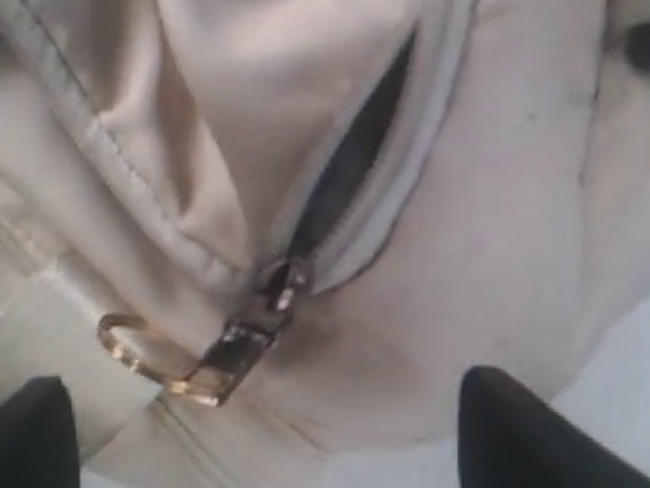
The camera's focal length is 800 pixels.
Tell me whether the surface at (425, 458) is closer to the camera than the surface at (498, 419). No.
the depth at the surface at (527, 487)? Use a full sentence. From where the picture was taken, the surface at (527, 487) is about 4 inches away.
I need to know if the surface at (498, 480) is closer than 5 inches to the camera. Yes.
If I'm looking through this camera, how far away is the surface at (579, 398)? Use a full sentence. In this image, the depth of the surface at (579, 398) is roughly 14 inches.
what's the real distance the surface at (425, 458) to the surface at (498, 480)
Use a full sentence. The actual distance between the surface at (425, 458) and the surface at (498, 480) is close to 10 inches.
